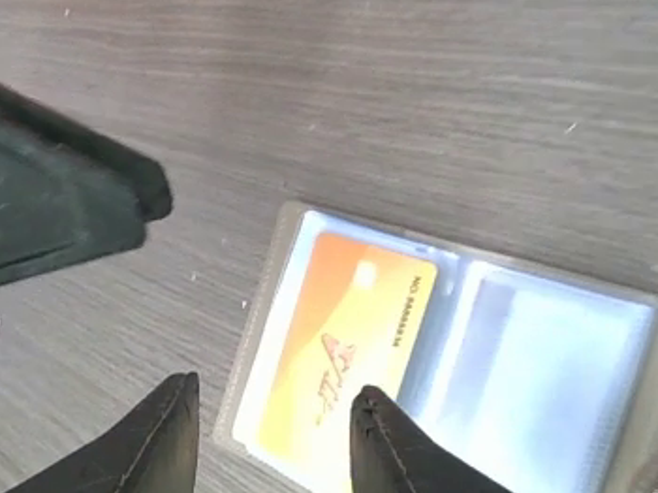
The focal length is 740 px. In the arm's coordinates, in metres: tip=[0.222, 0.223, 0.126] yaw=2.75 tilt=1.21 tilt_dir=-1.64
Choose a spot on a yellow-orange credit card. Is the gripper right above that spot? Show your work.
Yellow-orange credit card: pixel (363, 294)
Where the gripper would land: (502, 423)
Offset right in the picture: about -0.044 m
Offset up in the picture: about 0.046 m
Picture right, in the arm's axes = (cos(yaw), sin(yaw)) = (cos(2.75), sin(2.75)) = (-0.924, 0.382)
Picture up, in the arm's axes = (-sin(yaw), cos(yaw)) = (-0.382, -0.924)
Move = offset right * picture right + offset up * picture up = -0.044 * (-0.924, 0.382) + 0.046 * (-0.382, -0.924) = (0.023, -0.059) m
Target = tip + move = (0.222, 0.223) + (0.023, -0.059) = (0.245, 0.164) m
Length of the move = sqrt(0.023^2 + (-0.059)^2) = 0.063 m
Lined up (within 0.02 m)? 0.063 >= 0.02, so no
